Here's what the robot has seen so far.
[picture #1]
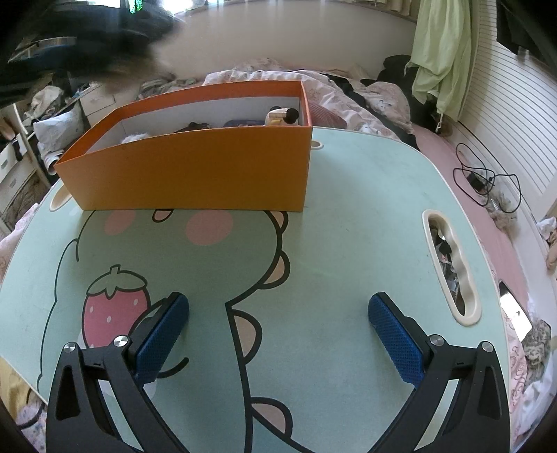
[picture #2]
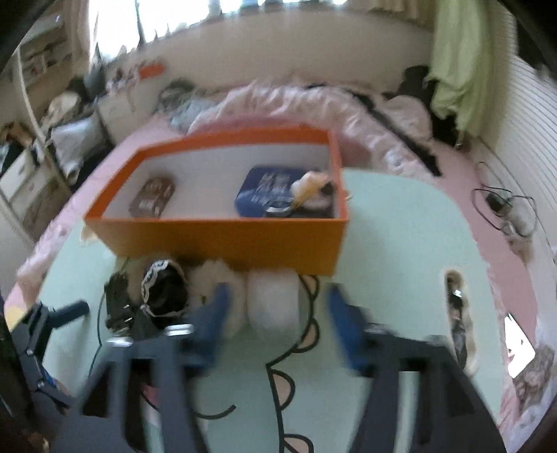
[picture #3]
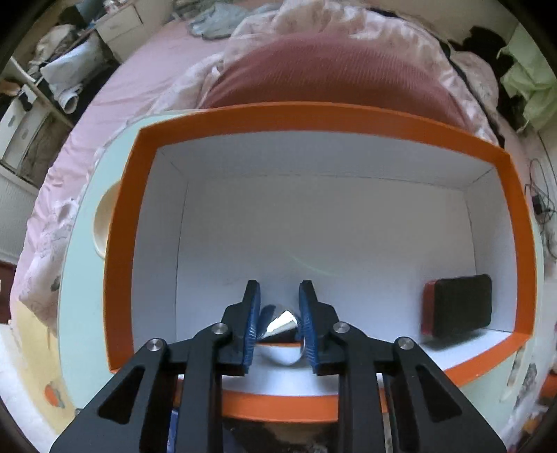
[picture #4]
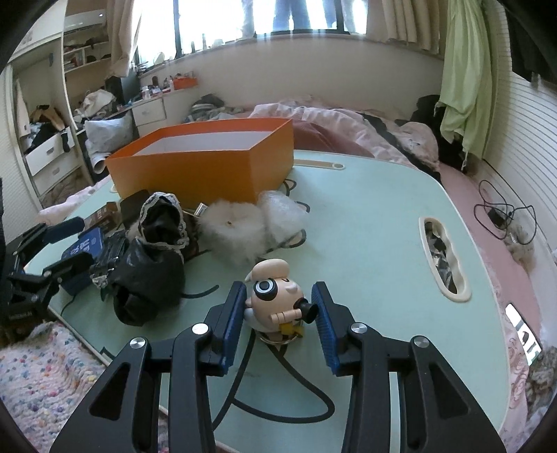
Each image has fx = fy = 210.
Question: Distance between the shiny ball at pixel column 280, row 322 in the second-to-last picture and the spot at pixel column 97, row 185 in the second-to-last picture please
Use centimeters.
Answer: approx. 17.2 centimetres

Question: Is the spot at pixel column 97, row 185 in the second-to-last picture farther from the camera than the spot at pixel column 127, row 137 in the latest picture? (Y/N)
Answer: N

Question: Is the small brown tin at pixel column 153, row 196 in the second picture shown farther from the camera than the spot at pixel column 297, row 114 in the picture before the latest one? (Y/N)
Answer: Y

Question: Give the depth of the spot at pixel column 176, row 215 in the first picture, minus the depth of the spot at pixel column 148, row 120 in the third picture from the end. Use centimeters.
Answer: -94.1 centimetres

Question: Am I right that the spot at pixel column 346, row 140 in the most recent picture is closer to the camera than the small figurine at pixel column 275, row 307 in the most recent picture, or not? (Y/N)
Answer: N

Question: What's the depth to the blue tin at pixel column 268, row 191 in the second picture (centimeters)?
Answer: approx. 17.0 centimetres

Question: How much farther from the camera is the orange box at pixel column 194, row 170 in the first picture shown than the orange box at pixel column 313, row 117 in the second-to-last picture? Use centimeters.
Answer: 3.9 centimetres

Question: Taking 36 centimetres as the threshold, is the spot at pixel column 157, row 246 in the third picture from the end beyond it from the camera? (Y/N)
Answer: N

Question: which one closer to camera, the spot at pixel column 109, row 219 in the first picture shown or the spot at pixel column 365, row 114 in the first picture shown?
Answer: the spot at pixel column 109, row 219 in the first picture shown

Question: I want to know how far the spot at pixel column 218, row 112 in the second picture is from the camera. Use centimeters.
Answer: approx. 54.6 centimetres

